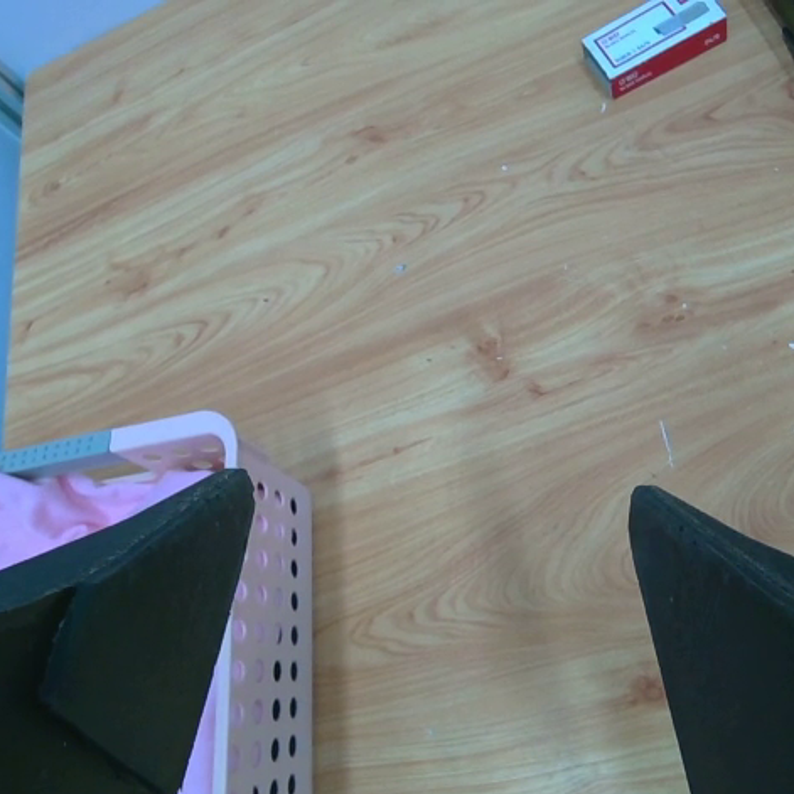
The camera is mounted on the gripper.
The gripper must shift which way to line up with the pink perforated basket at pixel (263, 754), left or right?
left
Still short of the red-and-white box at pixel (659, 34) after the jaws advance 0.13 m straight ahead?
yep
In which lateral direction, left or right, does the red-and-white box at pixel (659, 34) sit relative to the gripper?
right
